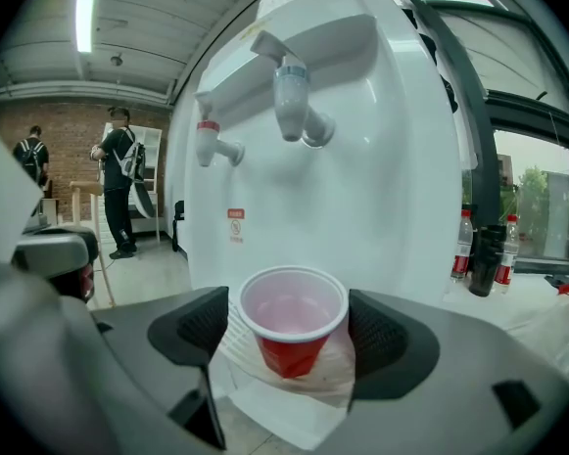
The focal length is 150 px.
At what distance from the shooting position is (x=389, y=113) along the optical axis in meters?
0.07

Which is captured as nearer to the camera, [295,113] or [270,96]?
[295,113]

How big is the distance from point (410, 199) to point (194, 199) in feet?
0.86

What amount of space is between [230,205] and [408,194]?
0.622 feet

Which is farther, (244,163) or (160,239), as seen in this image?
(160,239)

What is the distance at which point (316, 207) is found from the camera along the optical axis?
0.12 m

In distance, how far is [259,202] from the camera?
0.523 ft

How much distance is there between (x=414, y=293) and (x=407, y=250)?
0.05 metres

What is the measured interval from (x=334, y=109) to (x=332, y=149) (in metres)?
0.04

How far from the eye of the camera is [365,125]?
8.8 cm

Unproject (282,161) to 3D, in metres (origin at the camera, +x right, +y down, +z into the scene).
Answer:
(-0.002, -0.064, 0.137)

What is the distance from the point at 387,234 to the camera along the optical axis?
0.09 meters

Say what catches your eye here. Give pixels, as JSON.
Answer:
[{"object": "red cup", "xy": [291, 324]}, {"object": "white water dispenser", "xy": [387, 179]}]

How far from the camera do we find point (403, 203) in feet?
0.27

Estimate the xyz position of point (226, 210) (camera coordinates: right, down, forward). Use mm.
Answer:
(-79, -22, 194)

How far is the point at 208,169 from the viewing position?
20.2cm

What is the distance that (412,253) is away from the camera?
3.21 inches

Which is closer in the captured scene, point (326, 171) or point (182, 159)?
point (326, 171)
